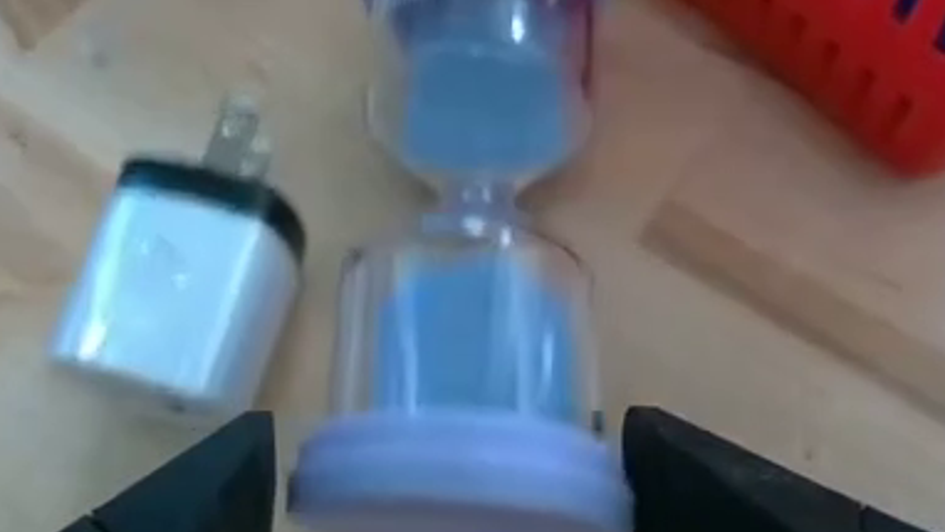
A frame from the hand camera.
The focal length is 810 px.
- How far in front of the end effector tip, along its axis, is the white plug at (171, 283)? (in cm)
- Around 1.4 cm.
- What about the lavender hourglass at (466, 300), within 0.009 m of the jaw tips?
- No.
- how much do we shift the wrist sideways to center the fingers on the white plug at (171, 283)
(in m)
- 0.042 m to the left.
